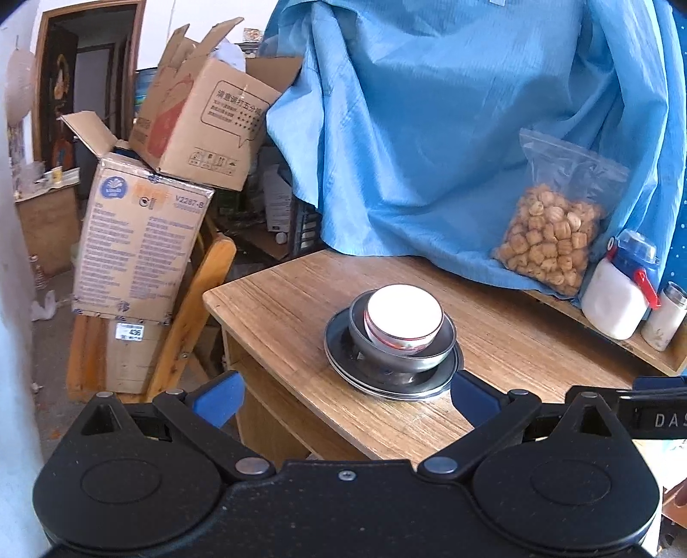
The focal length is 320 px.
1. What distance is there between the wooden folding chair near (193, 309) and the wooden bench near (507, 338)?
A. 54.6 cm
B. 14.0 cm
C. 107.7 cm
D. 27.7 cm
A. 54.6 cm
2. What distance is there between the spot at pixel (200, 553) and the blue tarp near (451, 128)?
A. 222.6 cm
B. 90.8 cm
C. 142.1 cm
D. 57.9 cm
D. 57.9 cm
3. What distance is there between the spot at pixel (132, 357) and the spot at pixel (573, 238)?
A. 149.0 cm
B. 86.0 cm
B. 86.0 cm
4. What distance is there between the spot at pixel (132, 155) and the spot at pixel (570, 321)?
A. 48.1 cm
B. 92.8 cm
C. 24.9 cm
D. 12.9 cm
B. 92.8 cm
5. What distance is there between the spot at pixel (600, 329) and the spot at pixel (316, 398)?
A. 43.0 cm
B. 29.7 cm
A. 43.0 cm
6. From where this photo was taken, how far away is the wooden folding chair near (193, 309)?
A. 25.4 cm
B. 54.7 cm
B. 54.7 cm
7. In this picture, how far from the camera is the spot at pixel (573, 238)?
A. 26.9 cm
B. 41.1 cm
C. 17.7 cm
B. 41.1 cm
